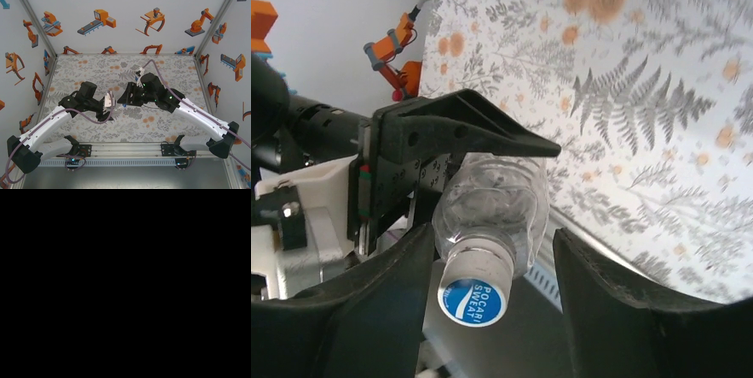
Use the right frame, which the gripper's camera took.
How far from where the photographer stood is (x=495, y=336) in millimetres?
612

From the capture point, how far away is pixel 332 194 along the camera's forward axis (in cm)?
15.9

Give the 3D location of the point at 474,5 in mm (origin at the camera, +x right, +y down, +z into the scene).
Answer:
(-43, -287, 523)

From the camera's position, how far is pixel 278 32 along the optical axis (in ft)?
1.762

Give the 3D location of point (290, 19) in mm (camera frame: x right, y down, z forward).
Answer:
(-346, -277, 539)

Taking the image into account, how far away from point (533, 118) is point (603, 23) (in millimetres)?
145

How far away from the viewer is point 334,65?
0.617m

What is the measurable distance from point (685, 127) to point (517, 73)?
0.794 feet

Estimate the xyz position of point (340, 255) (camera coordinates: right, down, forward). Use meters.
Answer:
(-0.064, 0.026, 0.132)

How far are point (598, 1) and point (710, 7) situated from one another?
4.65 inches

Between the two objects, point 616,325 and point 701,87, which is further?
point 701,87

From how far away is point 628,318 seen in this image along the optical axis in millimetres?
64

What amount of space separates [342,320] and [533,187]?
134mm

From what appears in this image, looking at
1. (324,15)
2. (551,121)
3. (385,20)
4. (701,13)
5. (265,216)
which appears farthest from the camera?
(385,20)

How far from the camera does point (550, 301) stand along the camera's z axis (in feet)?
1.635

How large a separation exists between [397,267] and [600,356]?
58 millimetres

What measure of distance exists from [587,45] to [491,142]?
263mm

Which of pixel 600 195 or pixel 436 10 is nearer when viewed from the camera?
pixel 600 195

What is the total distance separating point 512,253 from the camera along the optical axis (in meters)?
0.154

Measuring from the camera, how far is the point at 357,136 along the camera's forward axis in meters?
0.199

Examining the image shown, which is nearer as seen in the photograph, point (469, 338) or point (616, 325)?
point (616, 325)

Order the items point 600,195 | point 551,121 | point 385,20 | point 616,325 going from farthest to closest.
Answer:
1. point 385,20
2. point 551,121
3. point 600,195
4. point 616,325

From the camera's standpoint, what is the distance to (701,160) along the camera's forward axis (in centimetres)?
32.3
